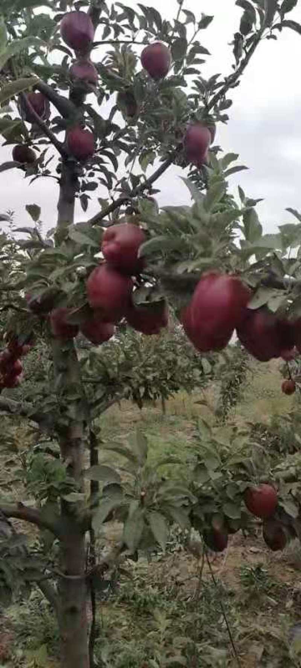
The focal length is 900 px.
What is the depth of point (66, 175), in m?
2.020
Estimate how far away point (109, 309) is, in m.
1.141
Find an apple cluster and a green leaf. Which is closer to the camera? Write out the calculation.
Apple cluster: at (113, 292), depth ≈ 113.3 cm
Green leaf: at (134, 529), depth ≈ 135.5 cm
Depths: 113.3 < 135.5
Closer to the camera: apple cluster
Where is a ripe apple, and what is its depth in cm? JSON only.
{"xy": [215, 310], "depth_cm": 101.4}
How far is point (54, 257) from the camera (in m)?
1.311
